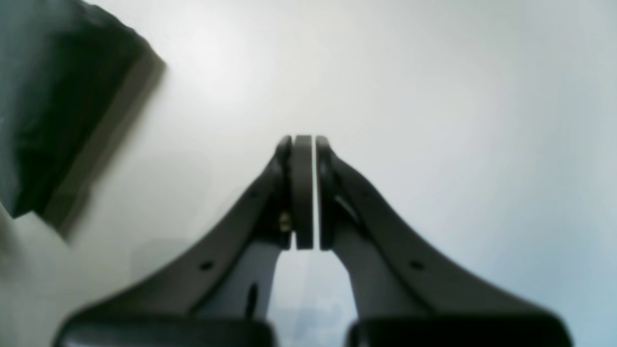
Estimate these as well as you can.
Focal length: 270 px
> what's the real distance the surface at 243,113 to the shirt at pixel 47,105
(A) 0.072 metres (B) 0.135 metres
(B)
> Find out if the shirt at pixel 47,105 is farther than 0.3 metres from the camera
(A) No (B) Yes
(A)
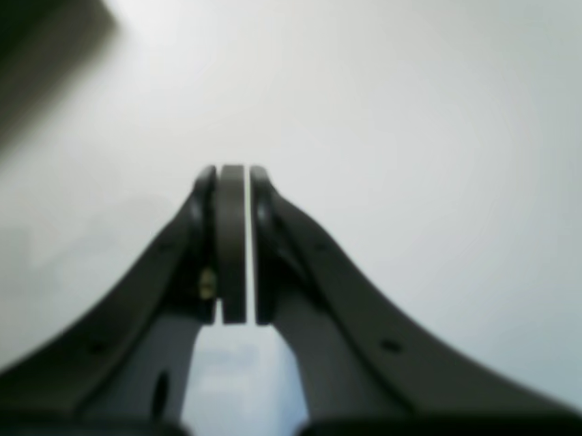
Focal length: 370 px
> what's the real distance the surface at 576,124 to the surface at 22,271
(A) 0.093 metres (B) 0.158 metres (C) 0.055 metres (D) 0.269 metres
(D)
> Find out if the surface at 576,71 is farther than 0.4 metres from the camera
(A) Yes (B) No
(B)
